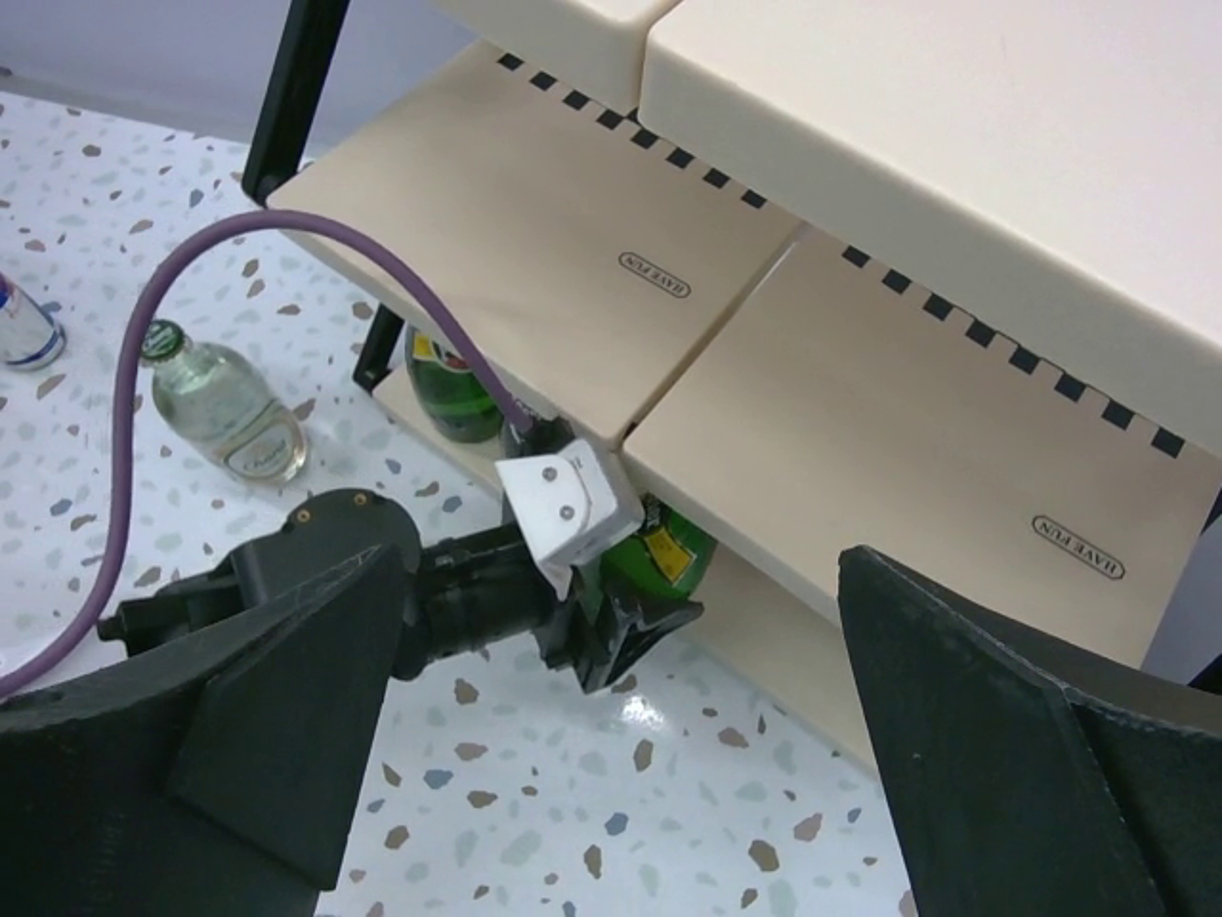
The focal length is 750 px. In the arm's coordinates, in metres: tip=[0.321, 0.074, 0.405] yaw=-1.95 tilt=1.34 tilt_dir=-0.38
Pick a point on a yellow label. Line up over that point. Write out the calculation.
Yellow label: pixel (673, 558)
Going straight down, the gripper lands at: (615, 760)
Gap right in the picture ≈ 0.031 m
Gap up in the picture ≈ 0.091 m
Picture right, in the arm's axes = (cos(yaw), sin(yaw)) = (cos(-1.95), sin(-1.95)) = (-0.370, -0.929)
Picture up, in the arm's axes = (-sin(yaw), cos(yaw)) = (0.929, -0.370)
Move = gap right * picture right + gap up * picture up = 0.031 * (-0.370, -0.929) + 0.091 * (0.929, -0.370) = (0.073, -0.062) m
Target = tip + move = (0.321, 0.074) + (0.073, -0.062) = (0.394, 0.012) m
Distance to move = sqrt(0.073^2 + (-0.062)^2) = 0.096 m
Lined up already (within 0.02 m)? 0.096 >= 0.02, so no
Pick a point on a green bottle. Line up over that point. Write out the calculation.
Green bottle: pixel (455, 402)
Going straight down, the gripper lands at: (615, 760)
Gap right in the picture ≈ -0.110 m
Gap up in the picture ≈ 0.218 m
Picture right, in the arm's axes = (cos(yaw), sin(yaw)) = (cos(-1.95), sin(-1.95)) = (-0.370, -0.929)
Picture up, in the arm's axes = (-sin(yaw), cos(yaw)) = (0.929, -0.370)
Move = gap right * picture right + gap up * picture up = -0.110 * (-0.370, -0.929) + 0.218 * (0.929, -0.370) = (0.243, 0.022) m
Target = tip + move = (0.321, 0.074) + (0.243, 0.022) = (0.564, 0.096) m
Distance to move = sqrt(0.243^2 + 0.022^2) = 0.244 m
Lined up already (within 0.02 m)? 0.244 >= 0.02, so no
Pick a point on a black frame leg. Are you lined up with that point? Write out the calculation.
Black frame leg: pixel (287, 134)
Going straight down, the gripper lands at: (615, 760)
Gap right in the picture ≈ -0.178 m
Gap up in the picture ≈ 0.285 m
Picture right, in the arm's axes = (cos(yaw), sin(yaw)) = (cos(-1.95), sin(-1.95)) = (-0.370, -0.929)
Picture up, in the arm's axes = (-sin(yaw), cos(yaw)) = (0.929, -0.370)
Move = gap right * picture right + gap up * picture up = -0.178 * (-0.370, -0.929) + 0.285 * (0.929, -0.370) = (0.331, 0.060) m
Target = tip + move = (0.321, 0.074) + (0.331, 0.060) = (0.652, 0.134) m
Distance to move = sqrt(0.331^2 + 0.060^2) = 0.336 m
Lined up (within 0.02 m)? 0.336 >= 0.02, so no
